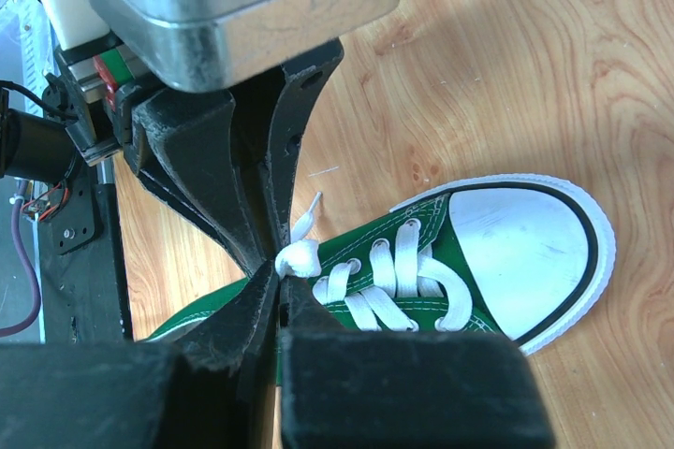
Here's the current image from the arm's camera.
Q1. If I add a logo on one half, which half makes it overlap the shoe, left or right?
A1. right

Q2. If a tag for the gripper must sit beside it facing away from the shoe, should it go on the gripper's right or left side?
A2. left

